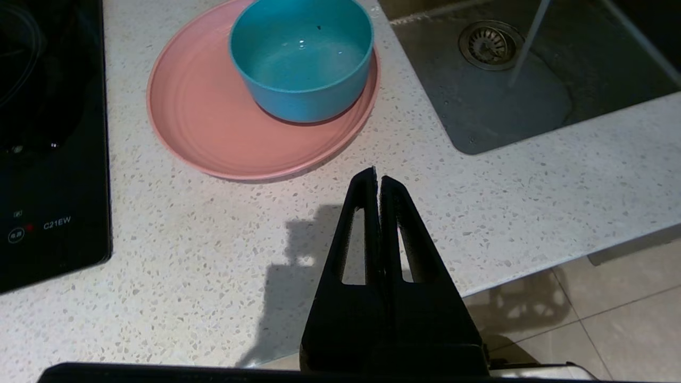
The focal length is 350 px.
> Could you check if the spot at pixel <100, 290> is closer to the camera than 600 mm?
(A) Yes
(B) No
A
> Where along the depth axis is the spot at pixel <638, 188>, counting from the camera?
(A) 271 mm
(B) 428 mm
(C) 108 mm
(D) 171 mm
A
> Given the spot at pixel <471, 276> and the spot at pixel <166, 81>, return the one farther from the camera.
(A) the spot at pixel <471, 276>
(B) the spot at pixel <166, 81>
B
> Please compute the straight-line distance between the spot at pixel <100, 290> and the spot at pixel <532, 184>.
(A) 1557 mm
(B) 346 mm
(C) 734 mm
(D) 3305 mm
B
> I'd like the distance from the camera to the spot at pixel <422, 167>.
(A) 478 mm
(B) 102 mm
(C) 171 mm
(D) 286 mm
D
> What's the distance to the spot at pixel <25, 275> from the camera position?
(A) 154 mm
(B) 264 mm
B
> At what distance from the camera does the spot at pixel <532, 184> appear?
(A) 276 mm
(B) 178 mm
A
